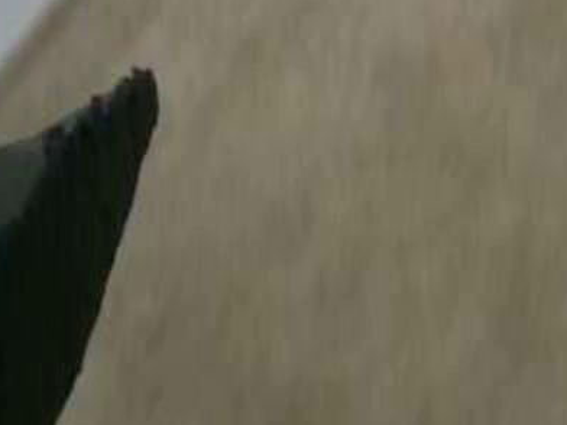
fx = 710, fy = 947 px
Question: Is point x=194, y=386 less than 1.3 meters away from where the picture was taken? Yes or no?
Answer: yes

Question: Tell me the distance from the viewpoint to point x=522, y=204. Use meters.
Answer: 0.508 meters

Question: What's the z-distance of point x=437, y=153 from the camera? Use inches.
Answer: 22.2 inches

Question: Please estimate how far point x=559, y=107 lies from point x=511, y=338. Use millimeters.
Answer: 164 millimeters

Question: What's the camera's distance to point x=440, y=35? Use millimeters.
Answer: 632 millimeters

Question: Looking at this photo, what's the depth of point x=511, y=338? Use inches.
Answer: 18.2 inches

